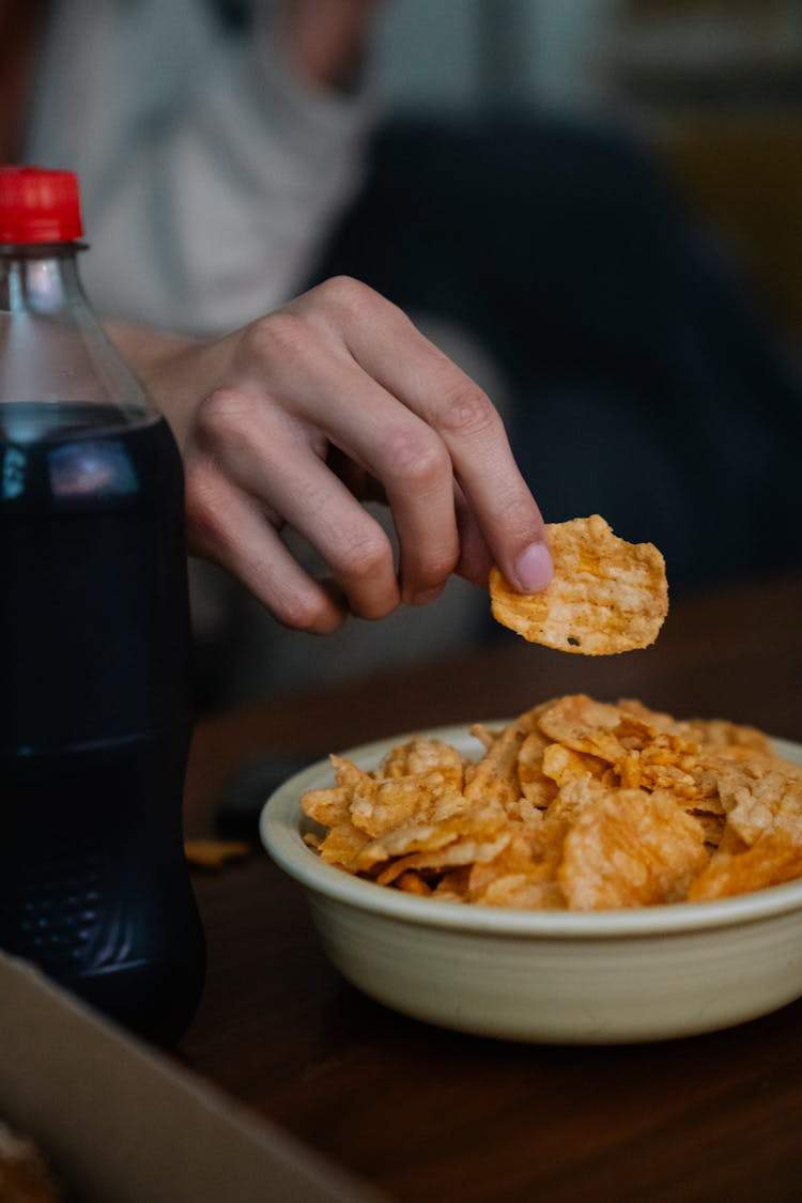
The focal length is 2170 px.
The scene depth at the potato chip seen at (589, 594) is 0.584 m.
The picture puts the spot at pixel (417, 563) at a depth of 0.573 m.
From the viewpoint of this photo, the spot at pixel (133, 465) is 0.506 m away.
